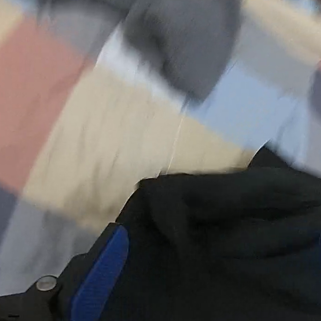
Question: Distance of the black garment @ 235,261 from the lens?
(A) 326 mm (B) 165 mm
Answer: (A) 326 mm

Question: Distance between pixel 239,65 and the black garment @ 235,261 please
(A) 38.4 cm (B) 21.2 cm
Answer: (A) 38.4 cm

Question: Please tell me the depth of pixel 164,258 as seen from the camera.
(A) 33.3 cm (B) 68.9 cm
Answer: (A) 33.3 cm

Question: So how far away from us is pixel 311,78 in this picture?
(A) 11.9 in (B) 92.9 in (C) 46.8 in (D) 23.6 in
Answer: (D) 23.6 in

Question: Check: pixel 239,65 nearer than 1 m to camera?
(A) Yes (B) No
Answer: (A) Yes

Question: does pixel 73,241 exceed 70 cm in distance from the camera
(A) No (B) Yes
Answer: (A) No

